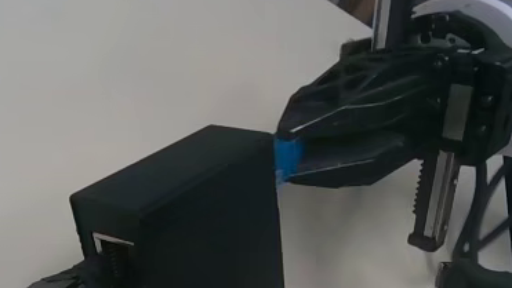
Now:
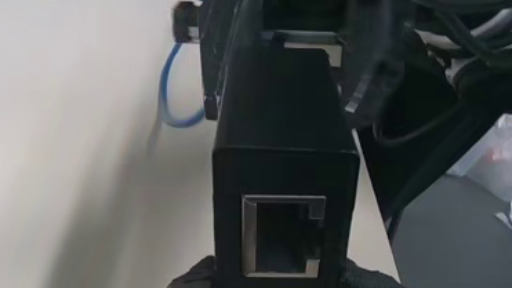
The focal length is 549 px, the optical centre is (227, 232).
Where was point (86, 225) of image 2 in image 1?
hidden
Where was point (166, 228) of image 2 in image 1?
[309, 236]
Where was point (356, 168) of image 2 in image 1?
moved
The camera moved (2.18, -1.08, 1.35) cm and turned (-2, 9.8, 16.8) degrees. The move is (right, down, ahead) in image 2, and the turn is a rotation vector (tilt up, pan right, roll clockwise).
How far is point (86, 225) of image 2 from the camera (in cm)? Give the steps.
Same point in image 1: hidden, so can't triangulate
Depth ≈ 25.2 cm
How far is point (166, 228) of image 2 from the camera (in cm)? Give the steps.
Same point in image 1: (309, 236)
Lens distortion: small
With the camera's turn undone = (309, 236) rotated by (2, -9.8, -16.8) degrees = (211, 207)
Shift in x = 211 - 166 = 45 px
Pixels from centre = 211 - 227 = -16 px
Depth = (focal length * move right - pixels from centre * move ahead) / shift = (549 * 2.18 - (-16) * 1.35) / 45 = (1196.82 - (-21.6)) / 45 = 1218.42 / 45 = 27.1 cm
